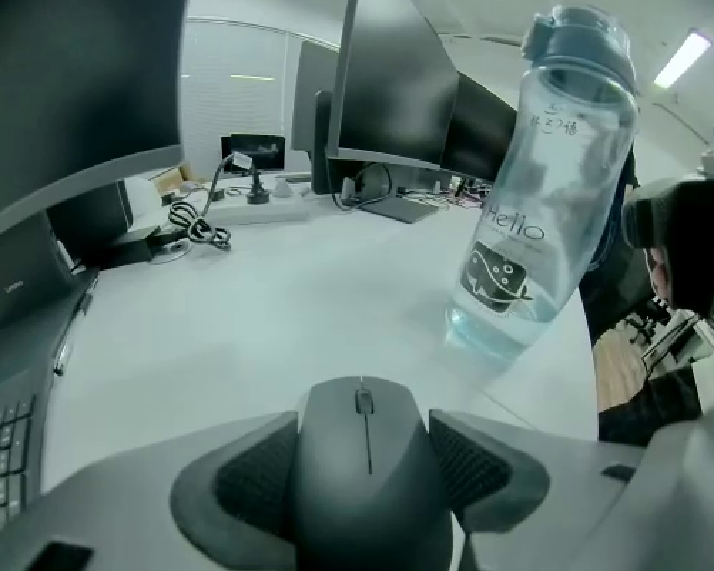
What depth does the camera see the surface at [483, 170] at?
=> It's about 79.8 centimeters away.
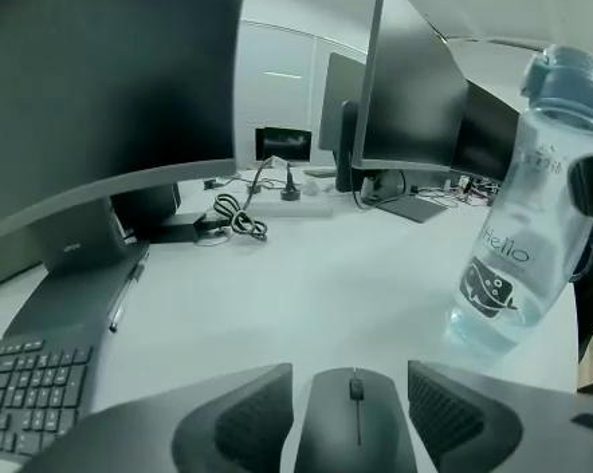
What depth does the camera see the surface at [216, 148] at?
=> It's about 18.6 centimeters away.
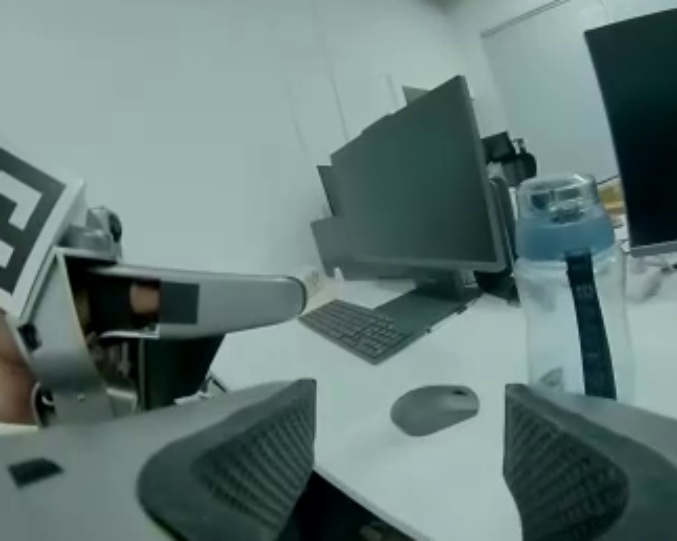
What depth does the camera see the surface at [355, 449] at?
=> It's about 36.4 centimeters away.
